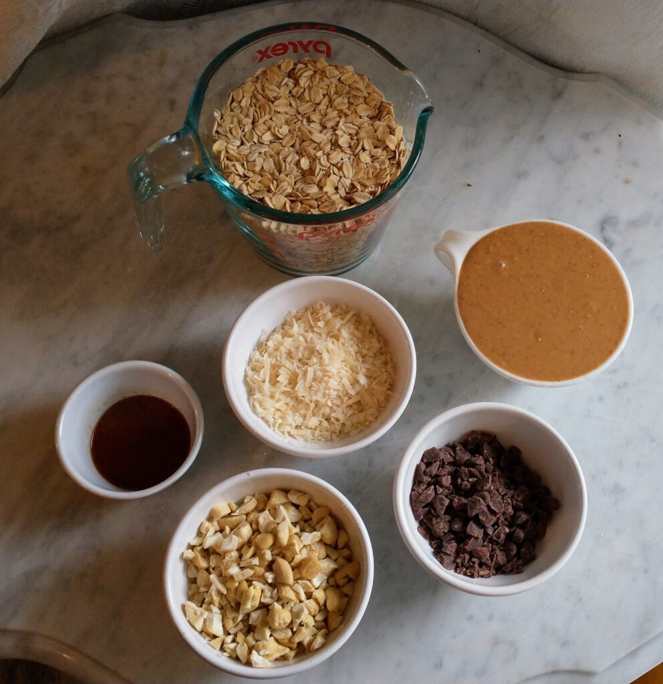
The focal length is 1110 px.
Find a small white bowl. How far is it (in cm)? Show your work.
Location: (235, 494)
Endpoints: (182, 636), (348, 501)
Size in the image = √((348 − 182)² + (636 − 501)²) = 214 px
Real size ≈ 10.8 cm
Depth = focal length × real size ÷ size in the image = 1110 × 10.8 ÷ 214 = 56.0 cm
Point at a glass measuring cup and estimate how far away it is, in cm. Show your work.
Location: (254, 216)
Endpoints: (138, 218), (425, 89)
Size in the image = √((425 − 138)² + (218 − 89)²) = 315 px
Real size ≈ 16.8 cm
Depth = focal length × real size ÷ size in the image = 1110 × 16.8 ÷ 315 = 59.2 cm
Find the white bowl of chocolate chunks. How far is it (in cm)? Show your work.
Location: (489, 499)
Endpoints: (421, 429), (559, 569)
Size in the image = √((559 − 421)² + (569 − 429)²) = 197 px
Real size ≈ 10.2 cm
Depth = focal length × real size ÷ size in the image = 1110 × 10.2 ÷ 197 = 57.5 cm
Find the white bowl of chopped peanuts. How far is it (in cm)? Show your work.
Location: (268, 574)
Endpoints: (196, 652), (342, 494)
Size in the image = √((342 − 196)² + (652 − 494)²) = 215 px
Real size ≈ 10.9 cm
Depth = focal length × real size ÷ size in the image = 1110 × 10.9 ÷ 215 = 56.3 cm
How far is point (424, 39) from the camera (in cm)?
67.0
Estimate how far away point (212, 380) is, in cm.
62.2
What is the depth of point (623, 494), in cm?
61.4
